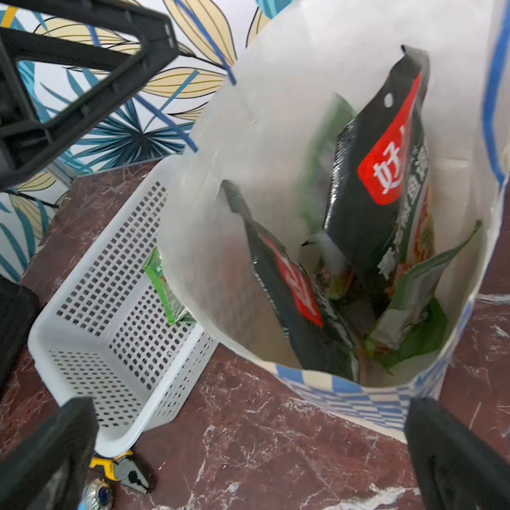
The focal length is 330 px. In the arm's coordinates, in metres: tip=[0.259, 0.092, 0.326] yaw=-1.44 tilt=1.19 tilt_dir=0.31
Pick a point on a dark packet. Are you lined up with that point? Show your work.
Dark packet: pixel (306, 301)
Going straight down, the gripper lands at: (378, 488)
Offset right in the image ~ 0.001 m
Offset up in the image ~ 0.076 m
Image right, in the arm's axes = (cos(yaw), sin(yaw)) = (cos(-1.44), sin(-1.44)) = (0.130, -0.991)
Image up, in the arm's axes = (-sin(yaw), cos(yaw)) = (0.991, 0.130)
Move = offset right * image right + offset up * image up = 0.001 * (0.130, -0.991) + 0.076 * (0.991, 0.130) = (0.075, 0.009) m
New position = tip + move = (0.259, 0.092) + (0.075, 0.009) = (0.334, 0.101) m
Distance to move = sqrt(0.075**2 + 0.009**2) = 0.076 m
Lined up (within 0.02 m)? 0.076 >= 0.02, so no
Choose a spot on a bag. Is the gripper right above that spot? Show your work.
Bag: pixel (323, 50)
Going straight down, the gripper lands at: (378, 488)
Offset right in the image ~ 0.047 m, after correcting for the viewing angle (in raw pixels, the point is left of the landing spot)
Offset up in the image ~ 0.322 m
Image right, in the arm's axes = (cos(yaw), sin(yaw)) = (cos(-1.44), sin(-1.44)) = (0.130, -0.991)
Image up, in the arm's axes = (-sin(yaw), cos(yaw)) = (0.991, 0.130)
Move = offset right * image right + offset up * image up = 0.047 * (0.130, -0.991) + 0.322 * (0.991, 0.130) = (0.325, -0.005) m
New position = tip + move = (0.259, 0.092) + (0.325, -0.005) = (0.584, 0.087) m
Distance to move = sqrt(0.325**2 + (-0.005)**2) = 0.325 m
Lined up (within 0.02 m)? 0.325 >= 0.02, so no
